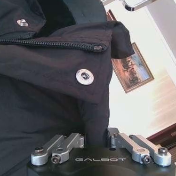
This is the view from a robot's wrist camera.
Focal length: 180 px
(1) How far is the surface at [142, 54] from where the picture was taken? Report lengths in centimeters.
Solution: 362.4
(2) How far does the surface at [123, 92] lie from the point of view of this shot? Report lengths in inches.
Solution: 144.4
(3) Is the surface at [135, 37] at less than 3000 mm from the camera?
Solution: no
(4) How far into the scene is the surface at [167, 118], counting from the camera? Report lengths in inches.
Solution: 142.6
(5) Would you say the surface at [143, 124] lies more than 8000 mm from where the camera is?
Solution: no
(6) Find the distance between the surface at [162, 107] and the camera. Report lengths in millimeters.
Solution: 3625
